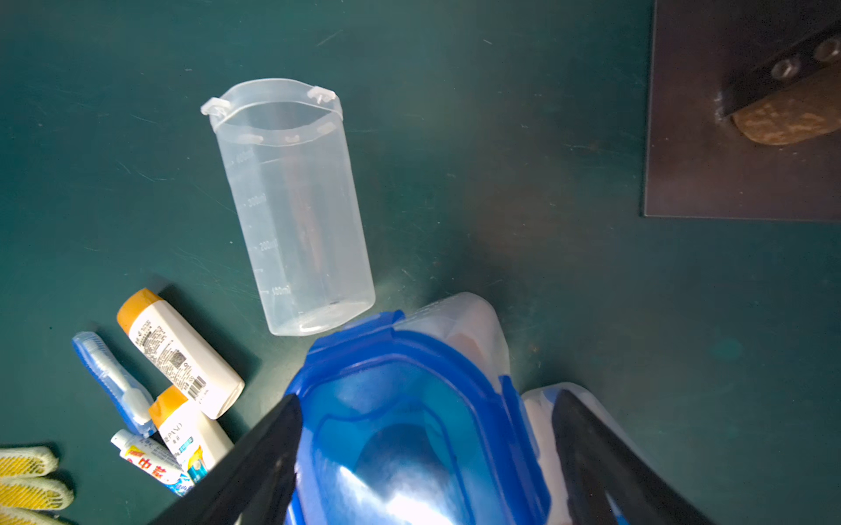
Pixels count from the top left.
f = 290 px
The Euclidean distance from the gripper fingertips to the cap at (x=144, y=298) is 27.8 centimeters.
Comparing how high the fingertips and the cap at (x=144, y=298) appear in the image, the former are lower.
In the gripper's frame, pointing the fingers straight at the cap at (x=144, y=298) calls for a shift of 23.4 centimeters to the left and 5.9 centimeters down.
